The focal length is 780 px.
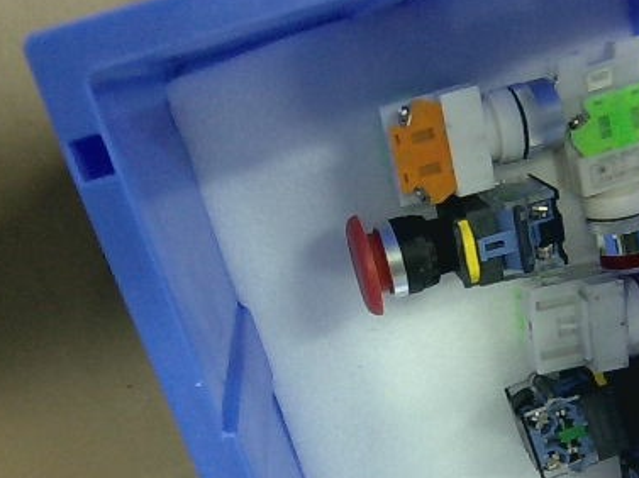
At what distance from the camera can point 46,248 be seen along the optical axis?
0.34 meters

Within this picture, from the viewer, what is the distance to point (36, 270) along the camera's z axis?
0.34 m

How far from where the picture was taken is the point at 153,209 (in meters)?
0.22

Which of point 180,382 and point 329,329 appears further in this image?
point 329,329

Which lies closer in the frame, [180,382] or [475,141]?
[180,382]

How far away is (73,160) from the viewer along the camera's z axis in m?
0.19

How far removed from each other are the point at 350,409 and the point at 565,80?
161 mm

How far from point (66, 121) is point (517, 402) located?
219mm

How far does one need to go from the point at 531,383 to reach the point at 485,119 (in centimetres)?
12.2

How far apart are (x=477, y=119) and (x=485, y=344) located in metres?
0.11

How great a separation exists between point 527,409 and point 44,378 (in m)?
0.21

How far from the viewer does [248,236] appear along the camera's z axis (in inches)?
12.46

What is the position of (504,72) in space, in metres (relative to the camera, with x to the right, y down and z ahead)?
(0.072, -0.065, 0.307)

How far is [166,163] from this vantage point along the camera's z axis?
0.854 feet

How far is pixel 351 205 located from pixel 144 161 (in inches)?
4.24

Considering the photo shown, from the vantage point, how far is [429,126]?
272mm

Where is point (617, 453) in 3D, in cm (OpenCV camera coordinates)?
(12.4, 8.9, 31.3)

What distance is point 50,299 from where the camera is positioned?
0.34 meters

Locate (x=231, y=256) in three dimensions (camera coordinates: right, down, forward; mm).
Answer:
(-35, 7, 319)

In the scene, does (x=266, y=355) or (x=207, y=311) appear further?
(x=266, y=355)

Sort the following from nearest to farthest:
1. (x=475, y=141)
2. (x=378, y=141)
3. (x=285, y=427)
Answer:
1. (x=475, y=141)
2. (x=378, y=141)
3. (x=285, y=427)

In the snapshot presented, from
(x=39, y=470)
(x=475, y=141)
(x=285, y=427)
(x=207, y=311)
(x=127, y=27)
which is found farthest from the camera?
(x=39, y=470)

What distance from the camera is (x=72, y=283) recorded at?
342 mm
